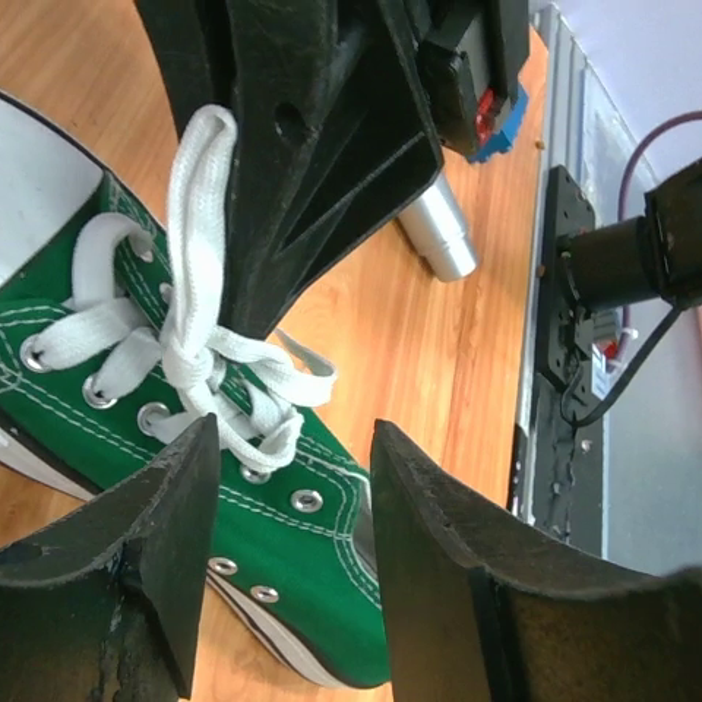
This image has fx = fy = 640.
To swap the shoe and the white shoelace, which way should someone at the camera slide the shoe, left or right? Return JSON.
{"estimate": "right"}

The shoe would fall on which page of a book spread, right or left, if the image is printed mirrored? Return JSON.
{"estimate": "right"}

Sorting the image centre and the white shoelace by x descending, which comes first, the object or the centre? Return JSON.
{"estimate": "the centre"}

